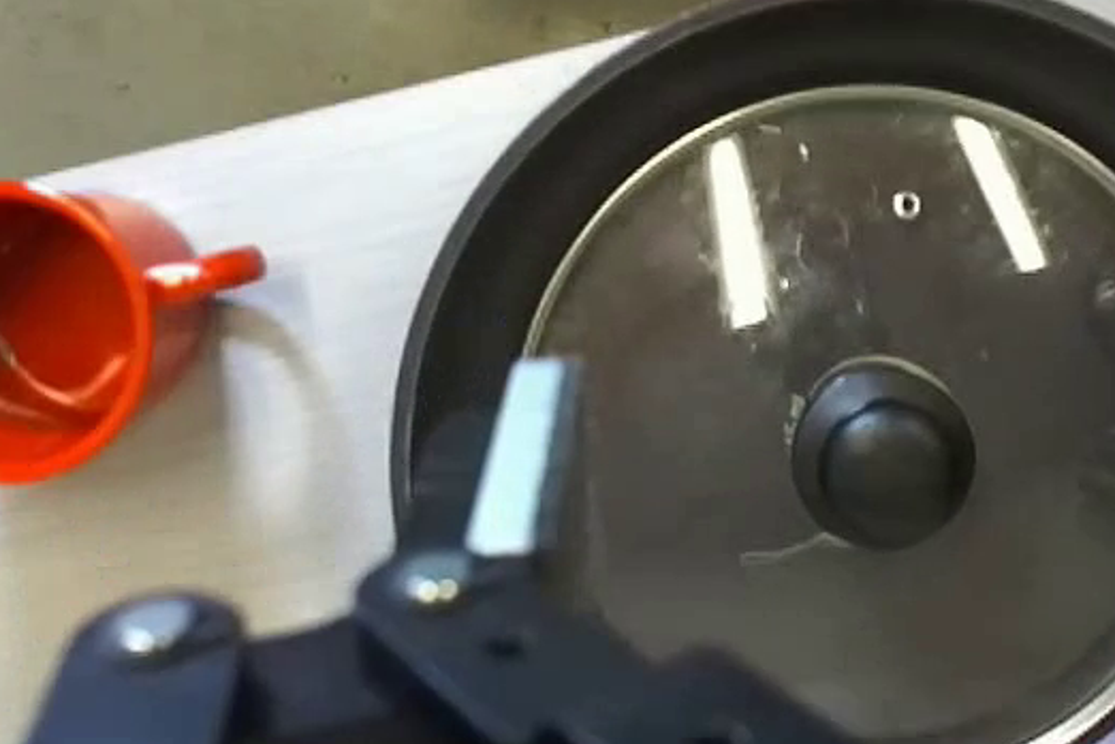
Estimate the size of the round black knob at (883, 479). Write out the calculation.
True size ≈ 6.3 cm
Endpoints: (883, 358), (883, 548)
Size in the image = 548 - 358 = 190 px
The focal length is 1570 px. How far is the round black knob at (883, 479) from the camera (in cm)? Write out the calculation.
Depth = focal length * true size / size in the image = 1570 * 6.3 / 190 = 52.1 cm
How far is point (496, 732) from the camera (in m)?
0.099
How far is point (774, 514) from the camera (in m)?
0.551
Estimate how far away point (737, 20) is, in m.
0.505
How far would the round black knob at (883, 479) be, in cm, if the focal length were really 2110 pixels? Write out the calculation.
Depth = focal length * true size / size in the image = 2110 * 6.3 / 190 = 70.0 cm
